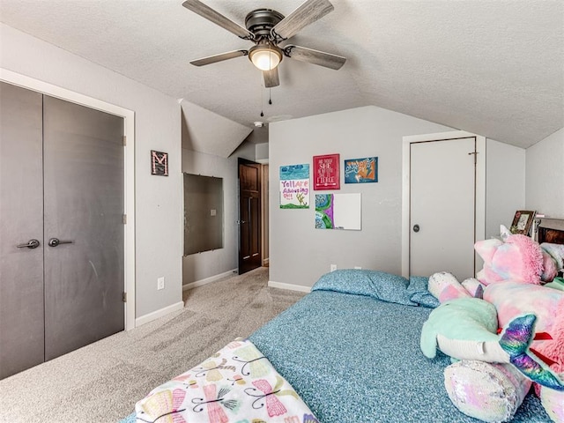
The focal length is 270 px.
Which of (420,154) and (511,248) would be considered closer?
(511,248)

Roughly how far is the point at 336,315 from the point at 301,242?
7.38ft

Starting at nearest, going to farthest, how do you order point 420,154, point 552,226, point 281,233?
point 552,226
point 420,154
point 281,233

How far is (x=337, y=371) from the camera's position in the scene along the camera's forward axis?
1.04m

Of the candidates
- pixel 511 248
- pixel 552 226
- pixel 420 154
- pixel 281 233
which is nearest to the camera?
pixel 511 248

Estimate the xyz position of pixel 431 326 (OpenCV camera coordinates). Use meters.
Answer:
(0.62, 0.48, 1.11)

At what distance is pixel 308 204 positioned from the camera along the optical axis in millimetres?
3742

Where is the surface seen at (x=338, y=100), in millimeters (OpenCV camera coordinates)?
(662, -1298, 3105)

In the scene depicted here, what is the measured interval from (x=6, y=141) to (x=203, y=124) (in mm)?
2092

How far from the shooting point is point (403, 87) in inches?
89.0

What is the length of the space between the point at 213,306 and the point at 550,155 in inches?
137

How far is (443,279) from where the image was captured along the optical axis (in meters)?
1.67

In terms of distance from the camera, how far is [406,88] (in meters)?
2.25

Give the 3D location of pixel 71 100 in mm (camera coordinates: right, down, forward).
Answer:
(-1739, -922, 2207)

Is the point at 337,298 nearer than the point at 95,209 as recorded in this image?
Yes

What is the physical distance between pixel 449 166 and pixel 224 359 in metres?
3.06

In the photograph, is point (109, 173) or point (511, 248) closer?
point (511, 248)

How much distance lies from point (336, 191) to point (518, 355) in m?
2.86

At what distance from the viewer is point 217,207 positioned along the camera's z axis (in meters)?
4.58

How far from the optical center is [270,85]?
2068 mm

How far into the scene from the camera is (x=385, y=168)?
10.7 feet

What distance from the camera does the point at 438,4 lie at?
3.91ft

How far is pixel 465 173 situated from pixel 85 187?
3.75 metres
